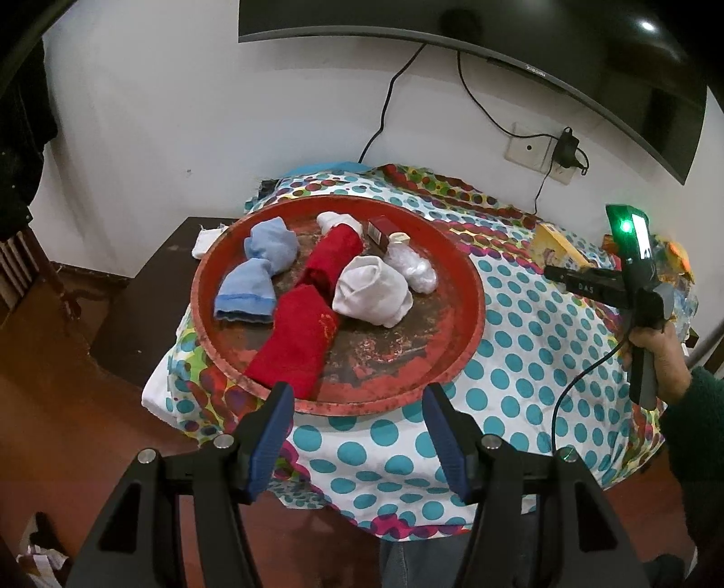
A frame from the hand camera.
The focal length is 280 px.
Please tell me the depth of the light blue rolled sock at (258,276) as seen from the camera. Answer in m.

0.27 meters, roughly.

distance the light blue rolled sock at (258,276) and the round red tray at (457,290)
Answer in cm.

It comes to 23 centimeters.

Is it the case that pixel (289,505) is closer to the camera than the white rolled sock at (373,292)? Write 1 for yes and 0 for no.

0

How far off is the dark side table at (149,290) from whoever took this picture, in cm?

Depth: 48 centimeters.

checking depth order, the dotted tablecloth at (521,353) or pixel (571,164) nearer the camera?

Pretty sure it's the dotted tablecloth at (521,353).

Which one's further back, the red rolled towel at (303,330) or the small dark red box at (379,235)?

The small dark red box, it's more distant.

